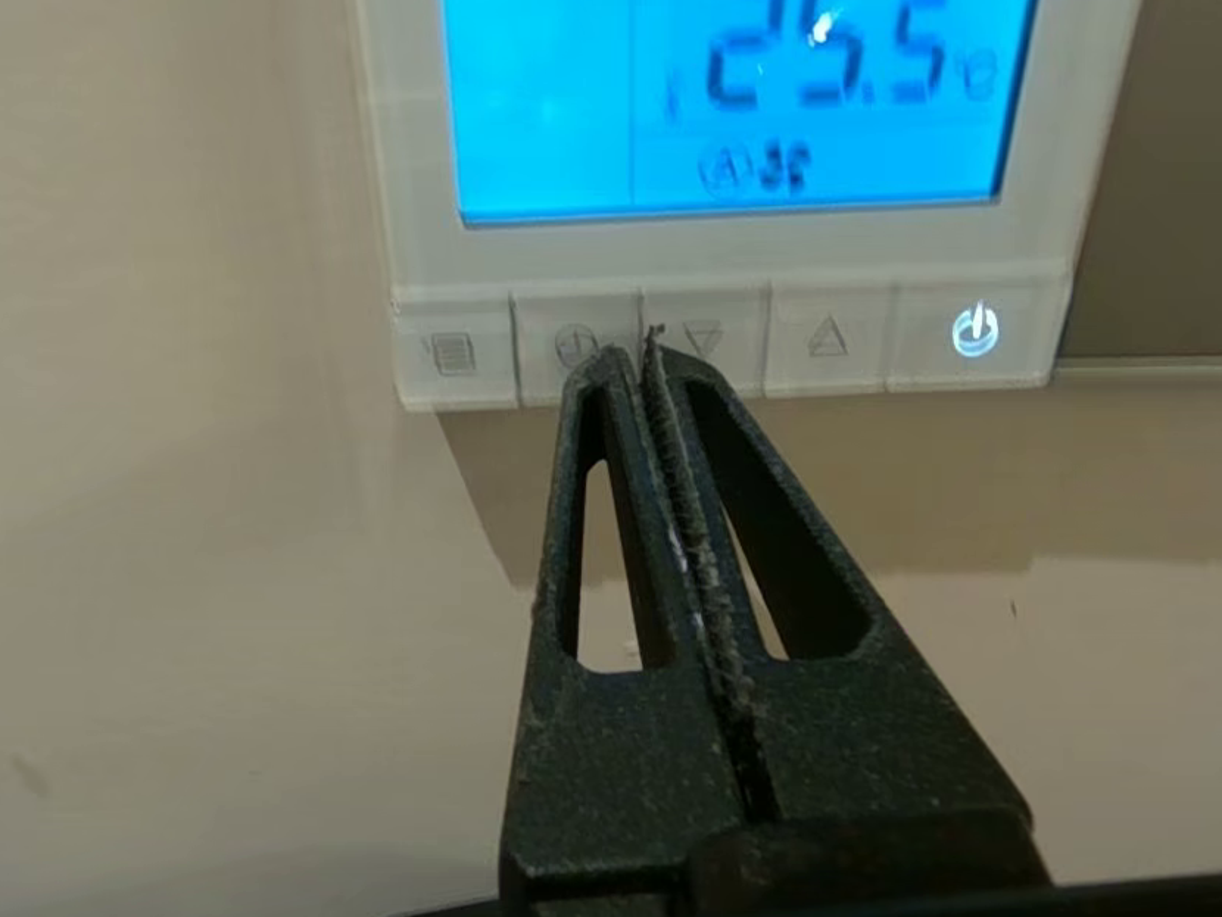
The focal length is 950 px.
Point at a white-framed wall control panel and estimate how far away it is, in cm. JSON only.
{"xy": [741, 243], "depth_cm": 11.1}
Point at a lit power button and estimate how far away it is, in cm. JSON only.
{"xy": [973, 330], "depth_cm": 11.5}
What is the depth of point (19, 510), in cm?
14.9
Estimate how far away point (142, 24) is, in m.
0.11
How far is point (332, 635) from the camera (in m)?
0.16
